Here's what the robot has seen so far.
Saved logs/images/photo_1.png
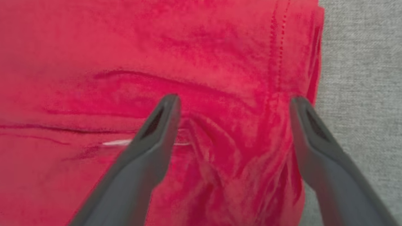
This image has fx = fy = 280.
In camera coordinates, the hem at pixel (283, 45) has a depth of 4.6 inches.
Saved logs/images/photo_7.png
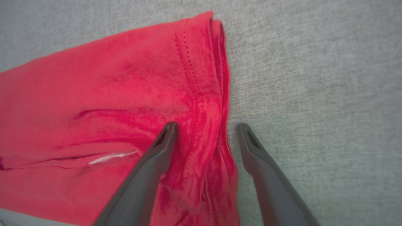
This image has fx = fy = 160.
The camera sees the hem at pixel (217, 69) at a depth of 3.5 inches.
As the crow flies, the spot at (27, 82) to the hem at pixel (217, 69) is 6.9 inches.
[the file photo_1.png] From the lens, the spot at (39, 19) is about 6.2 inches away.
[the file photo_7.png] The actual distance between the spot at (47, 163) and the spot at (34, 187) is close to 1.3 inches.
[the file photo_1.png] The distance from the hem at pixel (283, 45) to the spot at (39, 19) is 5.4 inches.
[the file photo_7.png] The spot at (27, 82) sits 5.3 inches from the camera.
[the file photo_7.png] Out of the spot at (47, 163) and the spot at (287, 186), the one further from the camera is the spot at (47, 163).
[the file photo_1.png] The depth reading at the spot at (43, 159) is 6.6 inches.
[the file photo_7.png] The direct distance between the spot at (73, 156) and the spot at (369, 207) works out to 8.2 inches.
